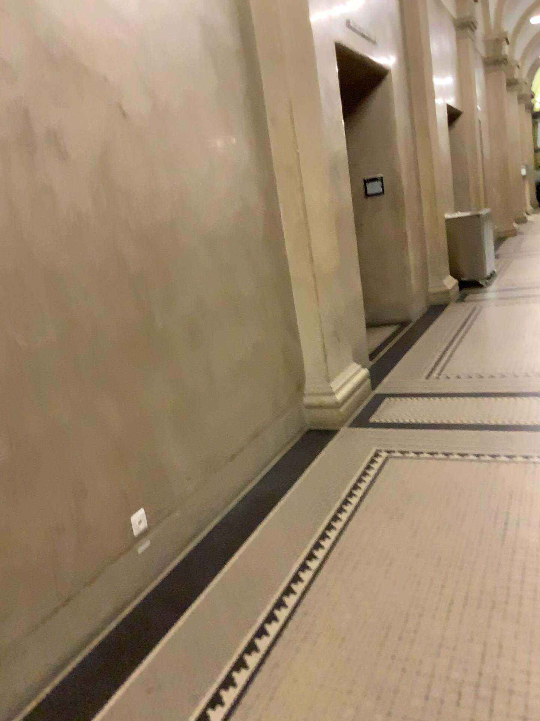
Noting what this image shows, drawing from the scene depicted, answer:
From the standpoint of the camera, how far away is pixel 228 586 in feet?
7.97

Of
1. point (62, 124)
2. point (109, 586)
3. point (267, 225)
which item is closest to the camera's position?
point (62, 124)

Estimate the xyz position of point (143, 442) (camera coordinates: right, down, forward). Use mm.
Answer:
(-532, 380, 2533)

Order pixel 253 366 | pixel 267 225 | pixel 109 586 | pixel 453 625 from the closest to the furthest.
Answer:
pixel 453 625 < pixel 109 586 < pixel 253 366 < pixel 267 225

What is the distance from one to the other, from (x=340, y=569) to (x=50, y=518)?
1138 millimetres

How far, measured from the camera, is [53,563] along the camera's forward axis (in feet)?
6.82

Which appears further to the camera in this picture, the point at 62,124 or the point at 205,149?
the point at 205,149

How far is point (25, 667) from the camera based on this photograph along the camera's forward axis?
77.6 inches

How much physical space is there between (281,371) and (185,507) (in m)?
1.23

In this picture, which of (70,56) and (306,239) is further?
(306,239)

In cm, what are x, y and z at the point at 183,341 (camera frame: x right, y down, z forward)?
(-41, -6, 283)

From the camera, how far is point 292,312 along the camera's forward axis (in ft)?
12.8

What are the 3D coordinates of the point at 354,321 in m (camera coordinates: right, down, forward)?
(0.69, -0.26, 4.84)

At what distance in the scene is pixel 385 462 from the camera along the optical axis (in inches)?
131

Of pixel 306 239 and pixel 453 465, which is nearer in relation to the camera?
pixel 453 465

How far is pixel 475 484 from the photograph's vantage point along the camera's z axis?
293 centimetres

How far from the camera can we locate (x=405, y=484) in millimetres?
3029

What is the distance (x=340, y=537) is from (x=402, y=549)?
0.29m

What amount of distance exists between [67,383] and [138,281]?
0.59 meters

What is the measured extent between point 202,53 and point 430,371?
2.94 metres

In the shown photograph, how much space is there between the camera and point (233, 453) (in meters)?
3.23

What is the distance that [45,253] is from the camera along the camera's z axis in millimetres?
2086

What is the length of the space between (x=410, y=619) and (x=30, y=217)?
1.89m
